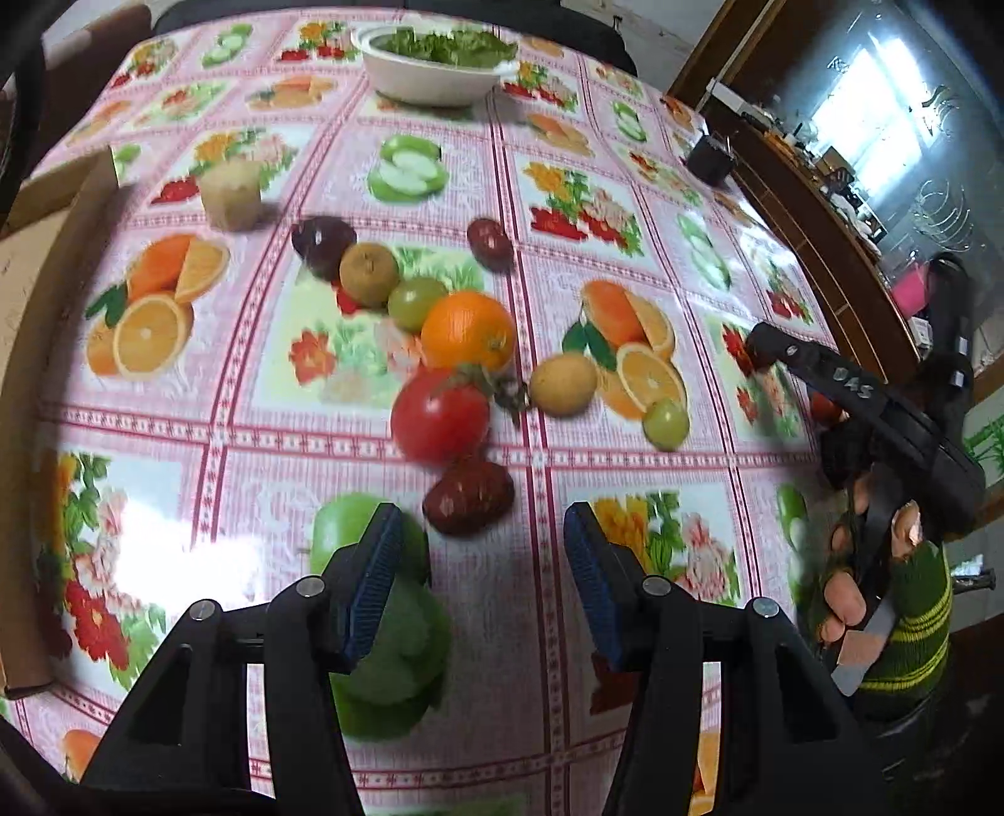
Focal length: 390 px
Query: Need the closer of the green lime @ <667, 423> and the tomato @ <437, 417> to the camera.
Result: The tomato
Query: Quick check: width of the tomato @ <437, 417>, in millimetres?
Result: 31 mm
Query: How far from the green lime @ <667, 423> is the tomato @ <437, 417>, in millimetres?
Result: 105 mm
